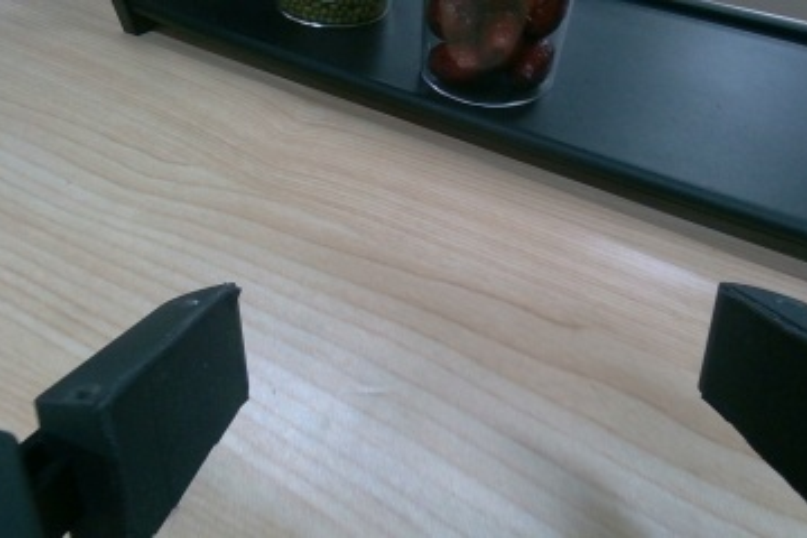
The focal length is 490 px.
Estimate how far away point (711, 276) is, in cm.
16.6
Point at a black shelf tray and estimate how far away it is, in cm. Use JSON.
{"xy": [720, 110], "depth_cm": 22.5}
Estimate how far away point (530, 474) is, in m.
0.118
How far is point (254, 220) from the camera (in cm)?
17.0
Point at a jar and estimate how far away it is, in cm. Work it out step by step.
Pixel: (494, 39)
Edge pixels: (424, 53), (559, 53)
Apparent size = 559 − 424 = 135 px
Actual size ≈ 5.9 cm
Distance from the camera = focal length × actual size ÷ apparent size = 490 × 5.9 ÷ 135 = 21.4 cm
